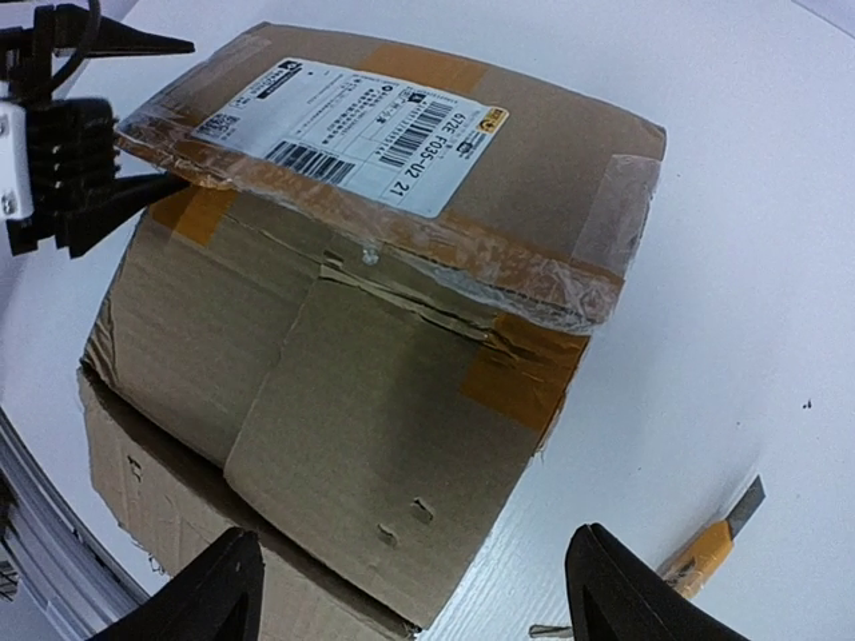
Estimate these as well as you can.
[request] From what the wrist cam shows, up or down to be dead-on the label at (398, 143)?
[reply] up
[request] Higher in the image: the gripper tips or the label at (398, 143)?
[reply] the label at (398, 143)
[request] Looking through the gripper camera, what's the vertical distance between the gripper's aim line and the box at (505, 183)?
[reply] up 62mm
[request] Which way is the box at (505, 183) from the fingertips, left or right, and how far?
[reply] right 34mm
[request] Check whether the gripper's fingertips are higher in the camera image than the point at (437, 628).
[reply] yes
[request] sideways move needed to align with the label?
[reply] left 6mm
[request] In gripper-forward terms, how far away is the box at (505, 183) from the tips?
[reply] ~107mm
